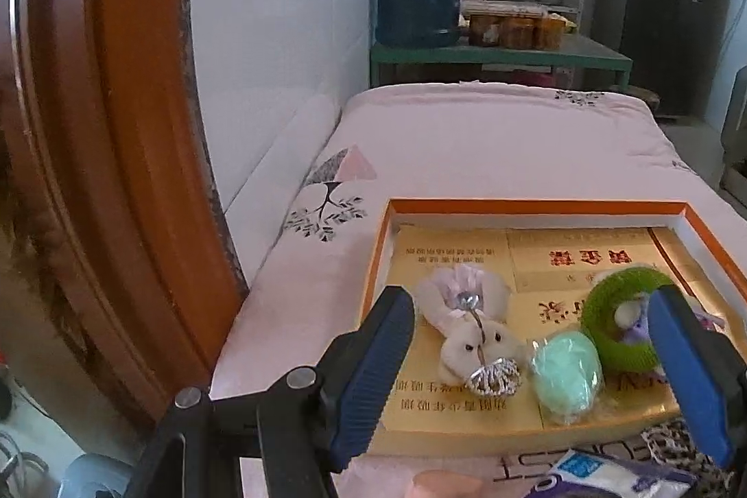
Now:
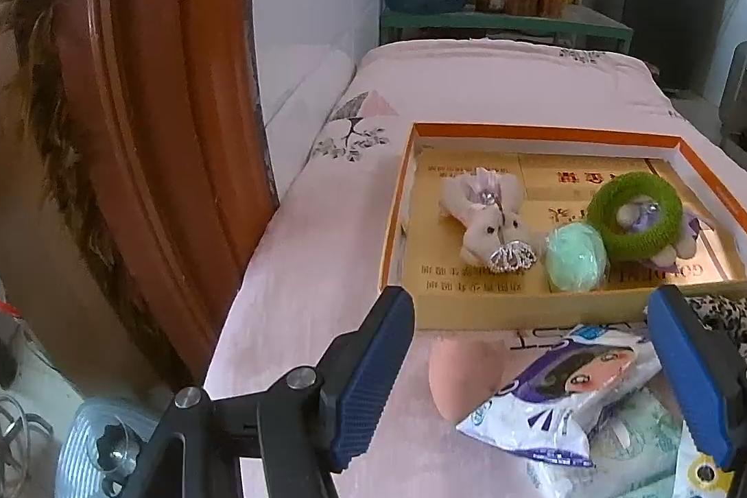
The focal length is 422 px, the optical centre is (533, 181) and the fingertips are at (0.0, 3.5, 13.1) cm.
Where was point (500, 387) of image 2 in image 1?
out of view
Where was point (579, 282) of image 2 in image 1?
[570, 407]
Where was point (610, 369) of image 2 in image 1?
out of view
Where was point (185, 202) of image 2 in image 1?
[141, 303]
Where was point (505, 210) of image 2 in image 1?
[486, 321]
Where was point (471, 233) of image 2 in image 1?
[449, 348]
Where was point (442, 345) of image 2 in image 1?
[416, 493]
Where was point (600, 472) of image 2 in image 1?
out of view
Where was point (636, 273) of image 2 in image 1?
[636, 382]
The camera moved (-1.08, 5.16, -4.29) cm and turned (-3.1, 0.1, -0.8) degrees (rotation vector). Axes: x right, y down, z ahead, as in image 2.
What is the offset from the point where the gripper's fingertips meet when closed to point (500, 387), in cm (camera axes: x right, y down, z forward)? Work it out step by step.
In image 1: out of view, so can't triangulate
Estimated depth: about 20.0 cm
Right of the camera: about -1.7 cm
Down from the camera: about 10.6 cm
From the fingertips = (right, down, depth) - fingertips = (-1.7, 10.6, 20.0) - (0.0, 3.5, 13.1) = (-1.7, 7.1, 6.9) cm
Between the fingers? no
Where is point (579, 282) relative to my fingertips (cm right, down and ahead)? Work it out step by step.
In image 1: (570, 407)
Lens distortion: too large to triangulate
Estimated depth: about 26.0 cm
Right of the camera: about 2.9 cm
Down from the camera: about 6.4 cm
From the fingertips = (right, down, depth) - fingertips = (2.9, 6.4, 26.0) - (0.0, 3.5, 13.1) = (2.9, 2.9, 12.9) cm
Between the fingers? no
